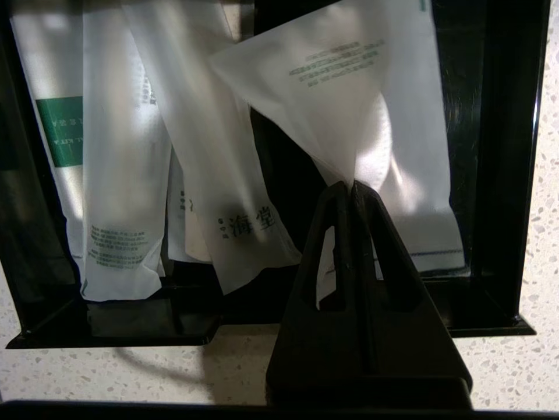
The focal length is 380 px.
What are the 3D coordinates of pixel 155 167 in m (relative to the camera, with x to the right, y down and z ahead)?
(-0.052, -0.018, 0.166)

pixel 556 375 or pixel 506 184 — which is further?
pixel 556 375

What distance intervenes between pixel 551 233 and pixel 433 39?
115mm

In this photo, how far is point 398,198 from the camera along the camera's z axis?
16.2 cm

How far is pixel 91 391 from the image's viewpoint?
0.740ft

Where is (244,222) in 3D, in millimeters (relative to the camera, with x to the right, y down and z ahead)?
(-15, 5, 158)

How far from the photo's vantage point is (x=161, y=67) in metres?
0.148

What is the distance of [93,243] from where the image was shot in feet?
0.555

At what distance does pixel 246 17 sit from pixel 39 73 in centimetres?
8.5

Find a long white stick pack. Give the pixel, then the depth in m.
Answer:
[61, 128], 0.164 m

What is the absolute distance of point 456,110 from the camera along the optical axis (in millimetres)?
158

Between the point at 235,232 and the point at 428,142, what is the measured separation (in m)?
0.090

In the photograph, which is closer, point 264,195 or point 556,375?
point 264,195

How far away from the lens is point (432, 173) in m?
0.159

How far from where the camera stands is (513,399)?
19.7cm

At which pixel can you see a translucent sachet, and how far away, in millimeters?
(346,99), 126 millimeters

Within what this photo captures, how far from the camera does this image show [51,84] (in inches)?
6.31

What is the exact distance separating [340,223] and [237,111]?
71 millimetres
